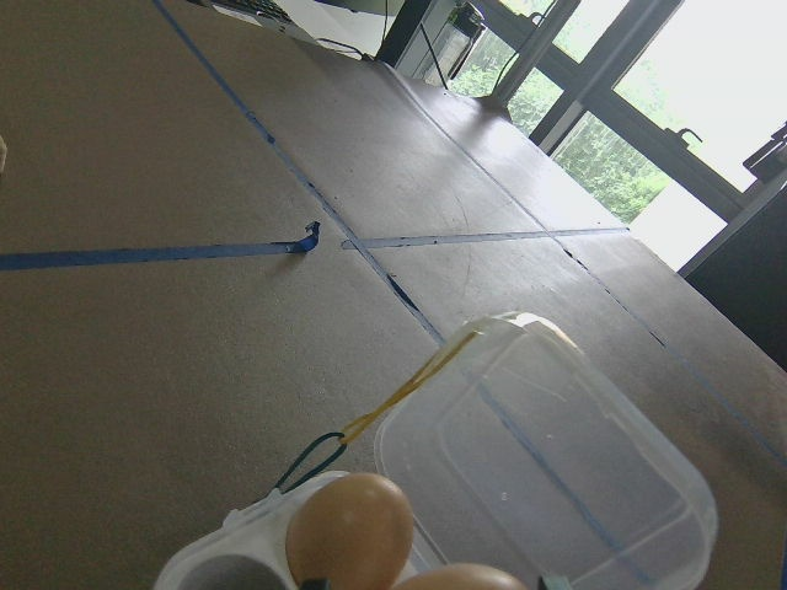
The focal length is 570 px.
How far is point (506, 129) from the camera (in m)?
1.153
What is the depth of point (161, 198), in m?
0.361
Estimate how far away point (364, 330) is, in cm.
38.1
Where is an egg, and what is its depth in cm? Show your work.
Location: (351, 534)
Edge pixels: (287, 531), (412, 531)
Span in pixels = 412 - 287 = 125 px
Physical span ~ 4.3 cm
Distance = focal length * physical span / span in pixels = 570 * 4.3 / 125 = 19.6 cm
